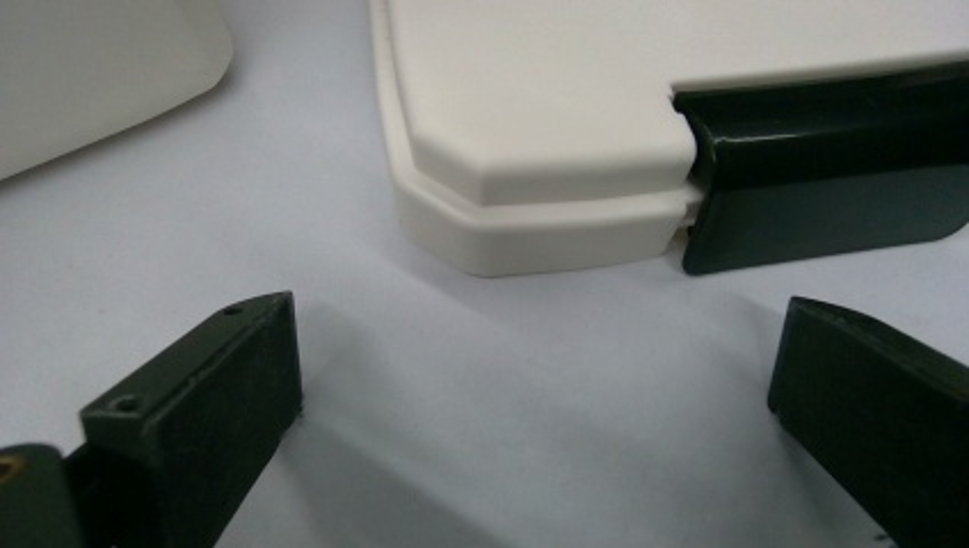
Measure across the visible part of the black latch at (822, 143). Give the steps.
True span ~ 3.7 cm
Endpoints: (816, 82), (835, 254)
Span in pixels = sqrt((835 - 816)**2 + (254 - 82)**2) = 173 px
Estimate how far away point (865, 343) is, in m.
0.07
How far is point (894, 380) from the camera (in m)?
0.06
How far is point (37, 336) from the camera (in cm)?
10.3
